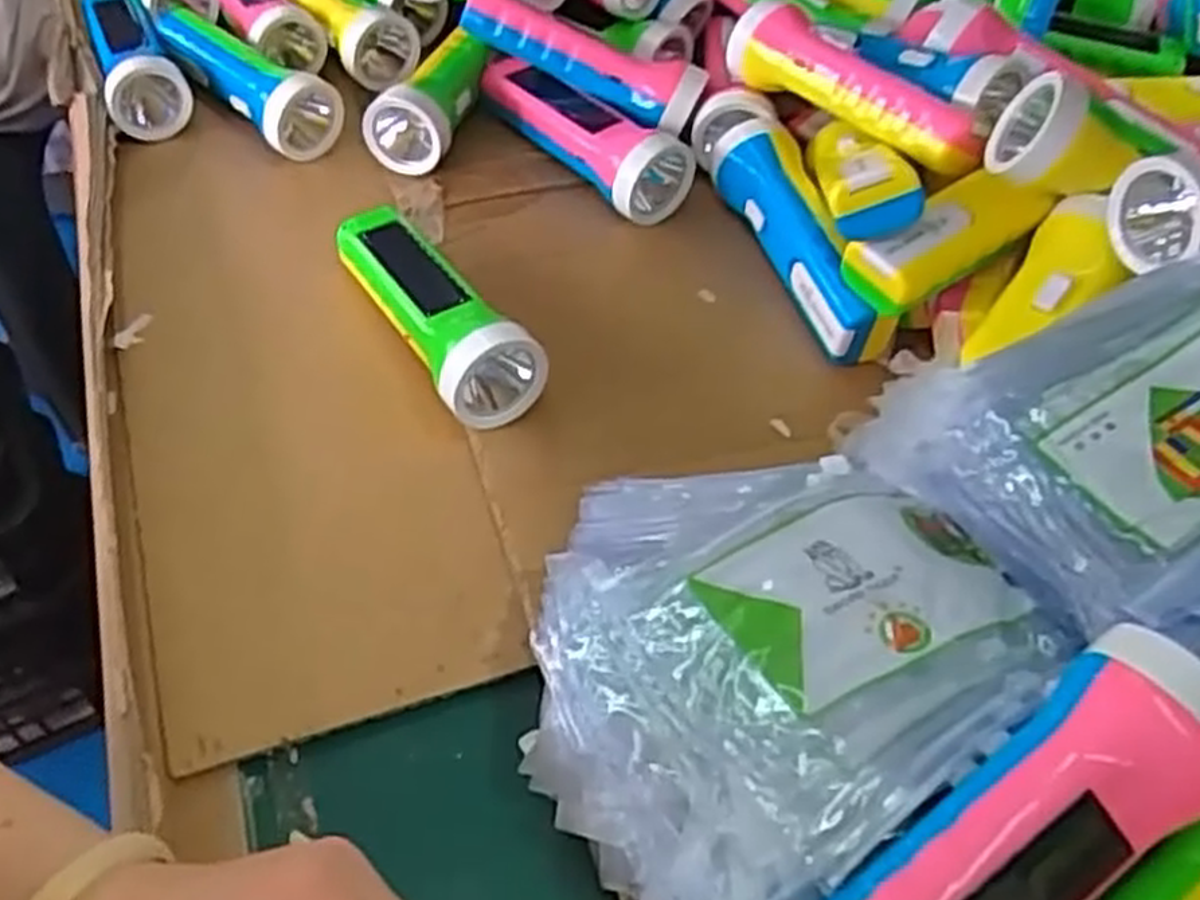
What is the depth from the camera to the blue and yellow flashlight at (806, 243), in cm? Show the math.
Edges: (715, 95), (868, 361)
Physical span across the line of sight ≈ 17.8 cm
Span in pixels = √((868 - 715)² + (361 - 95)²) = 307 px
Focal length ≈ 1030 px
Distance = focal length · physical span / span in pixels = 1030 · 17.8 / 307 = 59.7 cm
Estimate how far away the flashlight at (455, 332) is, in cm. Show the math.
Edges: (340, 223), (528, 411)
Physical span across the line of sight ≈ 14.2 cm
Span in pixels = √((528 - 340)² + (411 - 223)²) = 266 px
Distance = focal length · physical span / span in pixels = 1030 · 14.2 / 266 = 55.0 cm
